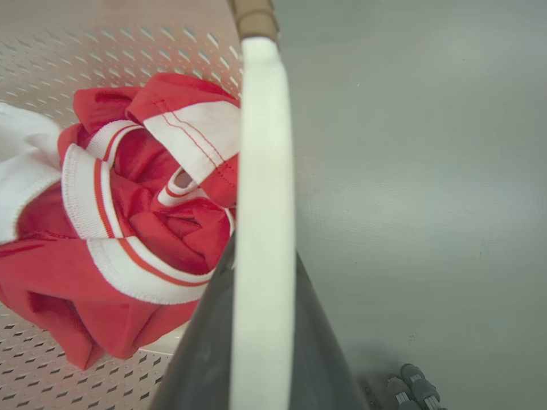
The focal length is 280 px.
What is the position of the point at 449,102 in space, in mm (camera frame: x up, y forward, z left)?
(105, 294, -180)

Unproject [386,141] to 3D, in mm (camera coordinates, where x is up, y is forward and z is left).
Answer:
(65, 296, -116)

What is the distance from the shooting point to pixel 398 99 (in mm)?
298

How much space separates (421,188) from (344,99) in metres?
0.12

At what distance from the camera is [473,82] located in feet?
0.96

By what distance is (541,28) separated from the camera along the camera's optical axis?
0.29 metres

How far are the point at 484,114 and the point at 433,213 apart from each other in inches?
4.45

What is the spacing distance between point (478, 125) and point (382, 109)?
98mm

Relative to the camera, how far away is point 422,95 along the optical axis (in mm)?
296

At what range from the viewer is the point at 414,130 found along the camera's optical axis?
295mm

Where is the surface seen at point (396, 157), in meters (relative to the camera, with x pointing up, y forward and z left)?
(0.048, 0.294, -0.126)

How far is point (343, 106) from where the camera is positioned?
0.986 feet

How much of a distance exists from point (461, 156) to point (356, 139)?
0.11 meters

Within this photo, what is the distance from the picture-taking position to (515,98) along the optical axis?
28.8 cm

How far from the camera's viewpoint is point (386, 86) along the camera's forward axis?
29.9cm

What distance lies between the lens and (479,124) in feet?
0.95

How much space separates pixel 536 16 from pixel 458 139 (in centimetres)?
15.5

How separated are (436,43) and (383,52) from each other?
54 mm
